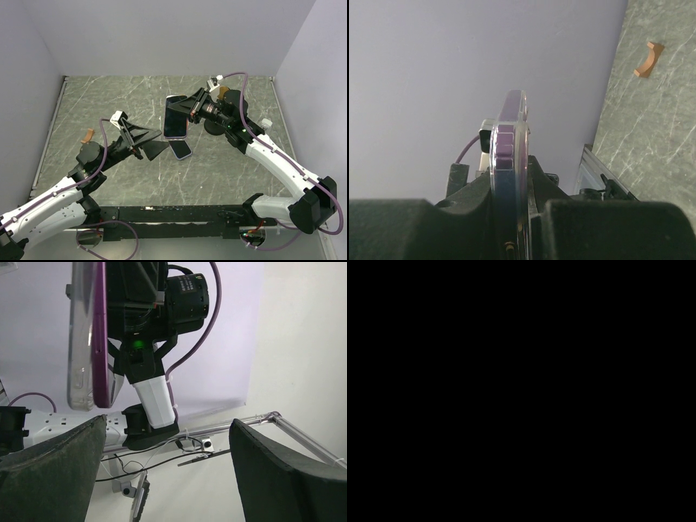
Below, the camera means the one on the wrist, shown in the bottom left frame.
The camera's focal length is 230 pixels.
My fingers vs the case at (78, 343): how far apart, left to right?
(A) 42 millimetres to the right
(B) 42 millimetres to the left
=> (B) 42 millimetres to the left
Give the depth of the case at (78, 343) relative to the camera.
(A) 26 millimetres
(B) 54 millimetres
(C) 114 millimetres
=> (C) 114 millimetres
